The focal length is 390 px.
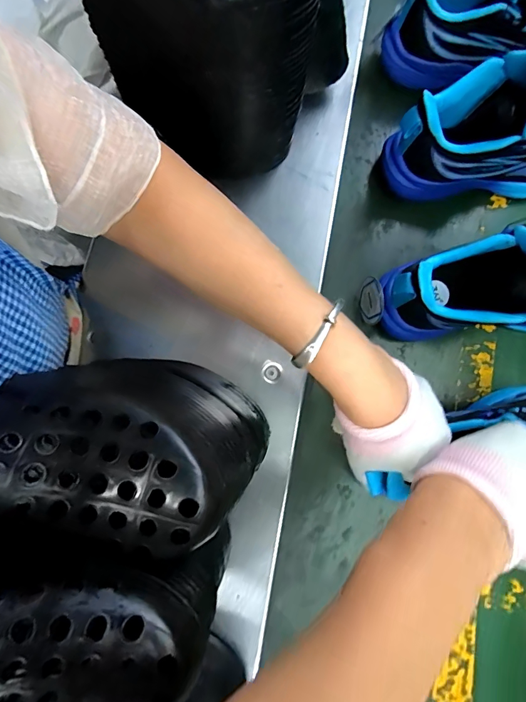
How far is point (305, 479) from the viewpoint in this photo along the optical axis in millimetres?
395

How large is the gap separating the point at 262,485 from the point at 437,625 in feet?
0.69

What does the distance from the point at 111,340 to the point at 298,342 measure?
23.1 cm

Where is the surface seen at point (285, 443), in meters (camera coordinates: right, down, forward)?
(0.023, 0.085, 0.377)

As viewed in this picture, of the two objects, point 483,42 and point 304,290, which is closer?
point 304,290

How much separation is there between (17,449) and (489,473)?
25.9 centimetres

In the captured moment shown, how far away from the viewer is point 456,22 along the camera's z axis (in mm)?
336

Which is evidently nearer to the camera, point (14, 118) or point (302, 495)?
point (14, 118)

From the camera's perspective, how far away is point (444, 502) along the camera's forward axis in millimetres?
217

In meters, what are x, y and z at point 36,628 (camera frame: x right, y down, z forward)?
(-0.100, 0.123, 0.194)

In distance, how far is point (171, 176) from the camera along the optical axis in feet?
0.80

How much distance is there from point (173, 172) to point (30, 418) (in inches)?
6.57

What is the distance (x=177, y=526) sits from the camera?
21.4 cm

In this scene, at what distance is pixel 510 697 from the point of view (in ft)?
1.19

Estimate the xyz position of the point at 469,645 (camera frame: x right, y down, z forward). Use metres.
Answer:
(0.192, 0.269, 0.368)

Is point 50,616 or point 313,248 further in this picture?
point 313,248

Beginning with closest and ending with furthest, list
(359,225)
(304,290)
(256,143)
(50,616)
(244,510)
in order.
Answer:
(50,616)
(304,290)
(256,143)
(244,510)
(359,225)

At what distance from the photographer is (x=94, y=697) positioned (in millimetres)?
198

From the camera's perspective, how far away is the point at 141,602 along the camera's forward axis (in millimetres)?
210

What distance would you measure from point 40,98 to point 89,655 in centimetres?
26.3

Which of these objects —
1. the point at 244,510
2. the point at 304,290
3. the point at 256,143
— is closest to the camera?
the point at 304,290

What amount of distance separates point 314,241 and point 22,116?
269mm

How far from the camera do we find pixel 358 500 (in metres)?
0.39
